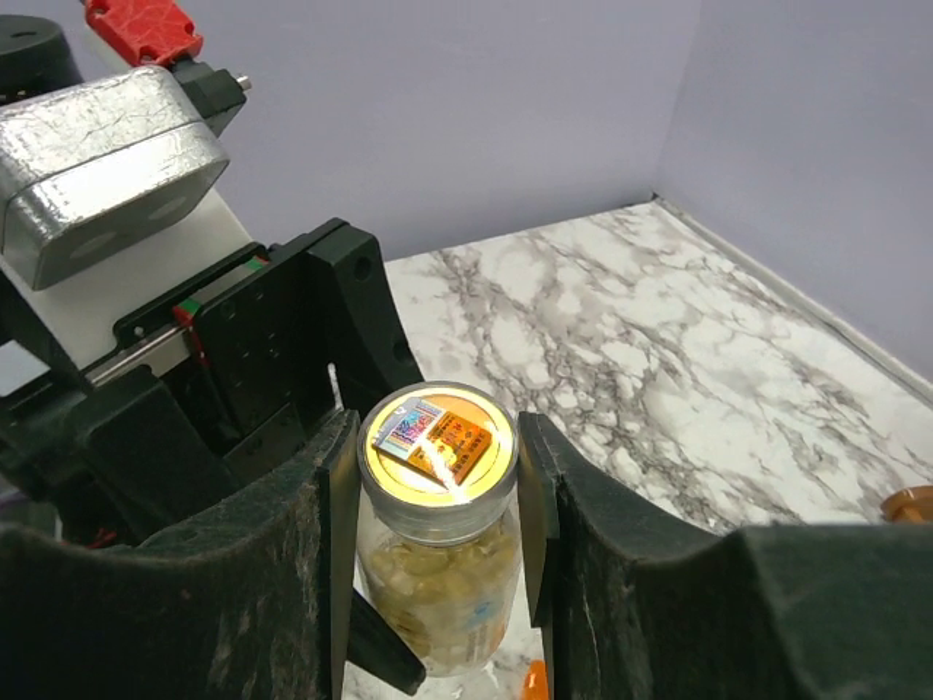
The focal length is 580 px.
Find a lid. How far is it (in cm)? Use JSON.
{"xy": [439, 445], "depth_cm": 13.7}
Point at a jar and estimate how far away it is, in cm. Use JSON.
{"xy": [439, 543], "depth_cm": 13.7}
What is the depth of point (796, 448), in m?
0.538
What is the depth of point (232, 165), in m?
0.613
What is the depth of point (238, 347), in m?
0.165
